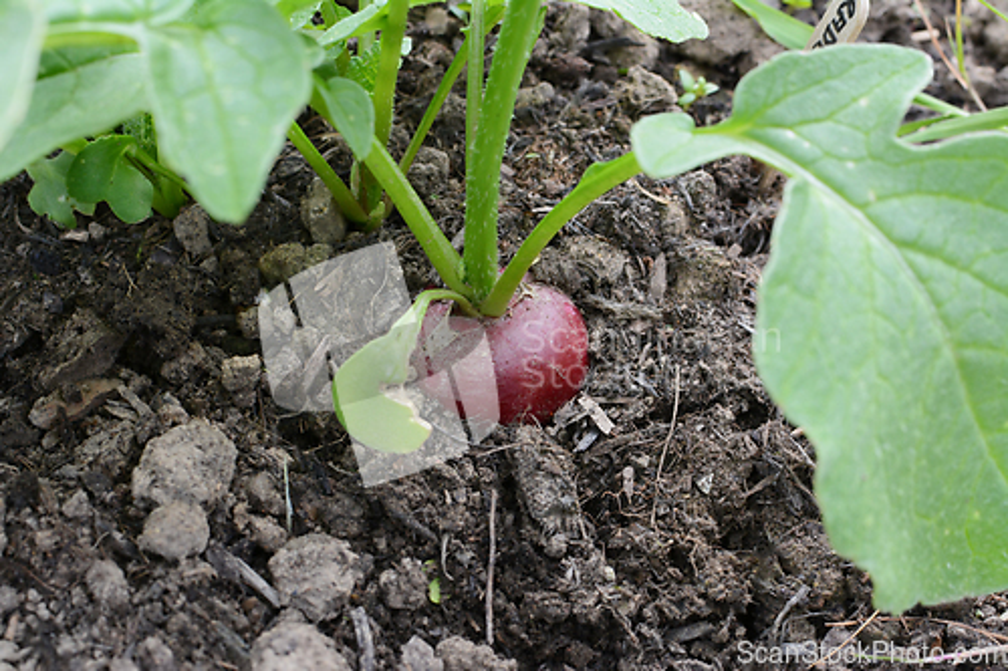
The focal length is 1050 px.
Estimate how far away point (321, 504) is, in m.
0.176
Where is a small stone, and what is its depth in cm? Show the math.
Location: (186, 466)
Endpoints: (134, 484), (234, 448)
Size in the image = sqrt((234 - 134)^2 + (484 - 448)^2) = 106 px
Real size: about 1.7 cm
Depth = focal length * real size / size in the image = 1050 * 1.7 / 106 = 16.8 cm
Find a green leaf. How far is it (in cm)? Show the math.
Location: (384, 387)
Endpoints: (371, 448), (420, 295)
Size in the image = sqrt((420 - 371)^2 + (448 - 295)^2) = 161 px
Real size: about 2.5 cm
Depth = focal length * real size / size in the image = 1050 * 2.5 / 161 = 16.3 cm
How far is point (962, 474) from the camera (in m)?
0.147
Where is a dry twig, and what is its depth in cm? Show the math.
Location: (666, 444)
Endpoints: (652, 524), (678, 365)
Size in the image = sqrt((678 - 652)^2 + (524 - 365)^2) = 161 px
Real size: about 2.9 cm
Depth = focal length * real size / size in the image = 1050 * 2.9 / 161 = 18.9 cm
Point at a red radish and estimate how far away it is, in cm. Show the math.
Location: (515, 355)
Endpoints: (420, 371), (587, 345)
Size in the image = sqrt((587 - 420)^2 + (371 - 345)^2) = 169 px
Real size: about 3.0 cm
Depth = focal length * real size / size in the image = 1050 * 3.0 / 169 = 18.6 cm
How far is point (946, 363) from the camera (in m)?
0.142
